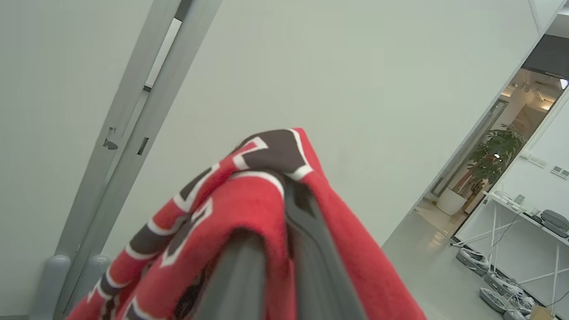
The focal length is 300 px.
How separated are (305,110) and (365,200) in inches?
16.66

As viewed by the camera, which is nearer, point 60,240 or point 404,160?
point 60,240

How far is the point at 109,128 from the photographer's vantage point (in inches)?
18.12

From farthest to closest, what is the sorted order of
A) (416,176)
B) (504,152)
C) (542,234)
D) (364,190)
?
1. (504,152)
2. (542,234)
3. (416,176)
4. (364,190)

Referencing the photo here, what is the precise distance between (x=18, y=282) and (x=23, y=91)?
37.2 centimetres

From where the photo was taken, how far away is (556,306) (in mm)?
2700

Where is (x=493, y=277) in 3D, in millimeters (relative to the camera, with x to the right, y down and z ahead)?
(1999, 1130, 2897)

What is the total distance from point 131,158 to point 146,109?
96 mm

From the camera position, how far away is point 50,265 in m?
0.521

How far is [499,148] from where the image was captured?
12.030 feet

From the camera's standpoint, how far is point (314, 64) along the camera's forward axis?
58.0 centimetres

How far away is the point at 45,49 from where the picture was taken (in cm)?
36.3

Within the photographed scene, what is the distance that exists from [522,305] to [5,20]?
3.592 m

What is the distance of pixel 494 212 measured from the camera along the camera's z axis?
125.24 inches

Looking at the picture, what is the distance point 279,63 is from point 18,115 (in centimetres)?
41.8

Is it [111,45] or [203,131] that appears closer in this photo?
[111,45]

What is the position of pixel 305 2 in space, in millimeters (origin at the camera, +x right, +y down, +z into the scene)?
(37, -274, 500)

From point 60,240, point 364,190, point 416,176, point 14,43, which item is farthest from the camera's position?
point 416,176

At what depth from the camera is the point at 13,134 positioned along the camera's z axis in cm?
39.3

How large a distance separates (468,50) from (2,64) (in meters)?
0.981

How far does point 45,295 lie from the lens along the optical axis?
0.542m

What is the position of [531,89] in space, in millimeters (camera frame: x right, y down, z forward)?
(2989, -855, 3576)

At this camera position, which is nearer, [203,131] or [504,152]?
[203,131]
